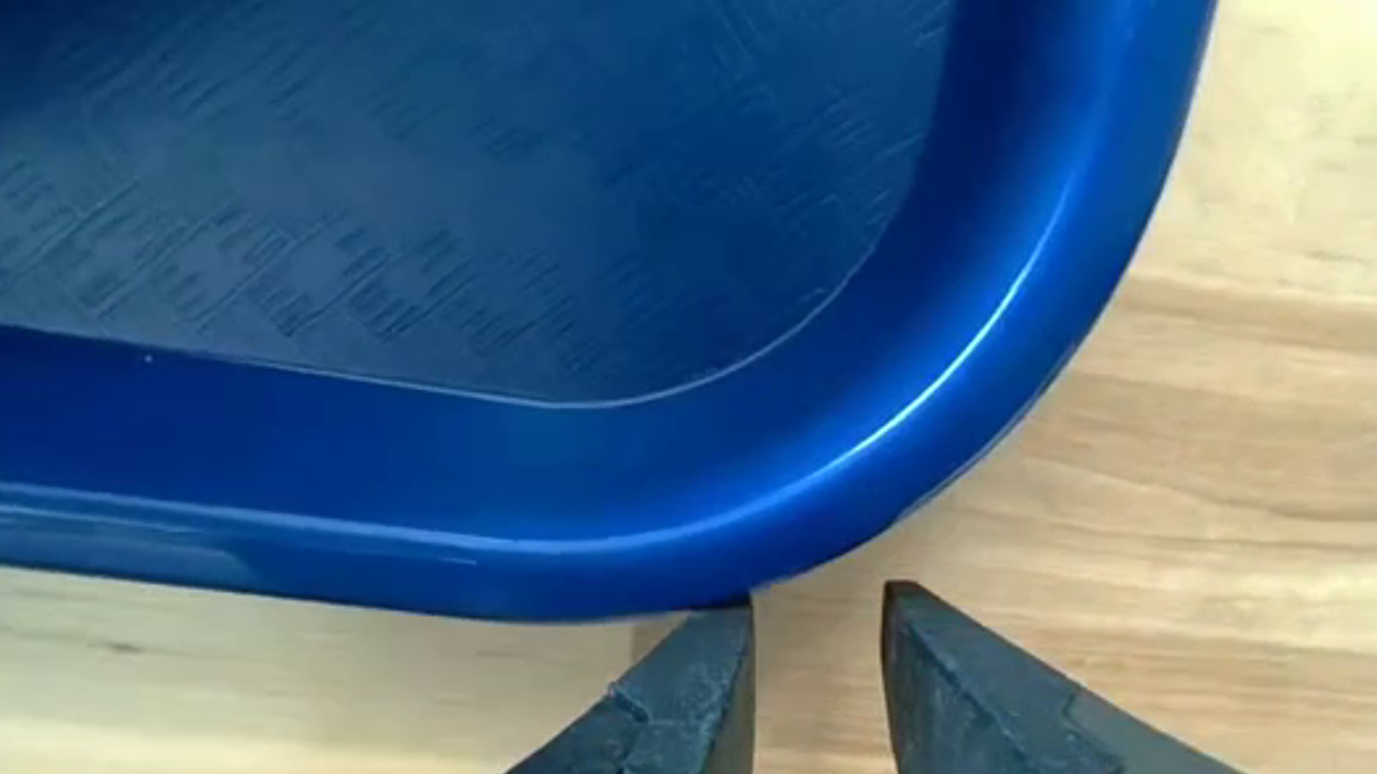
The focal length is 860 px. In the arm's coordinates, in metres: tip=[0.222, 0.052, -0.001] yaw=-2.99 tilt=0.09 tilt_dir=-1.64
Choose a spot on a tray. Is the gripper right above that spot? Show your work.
Tray: pixel (546, 496)
Where the gripper would land: (814, 567)
Offset right in the picture ≈ -0.033 m
Offset up in the picture ≈ 0.019 m
Picture right, in the arm's axes = (cos(yaw), sin(yaw)) = (cos(-2.99), sin(-2.99)) = (-0.989, -0.151)
Picture up, in the arm's axes = (-sin(yaw), cos(yaw)) = (0.151, -0.989)
Move = offset right × picture right + offset up × picture up = -0.033 × (-0.989, -0.151) + 0.019 × (0.151, -0.989) = (0.036, -0.014) m
Goal = tip + move = (0.222, 0.052) + (0.036, -0.014) = (0.258, 0.038) m
Distance to move = √(0.036² + (-0.014)²) = 0.039 m
Lined up (within 0.02 m)? 0.039 ≥ 0.02, so no
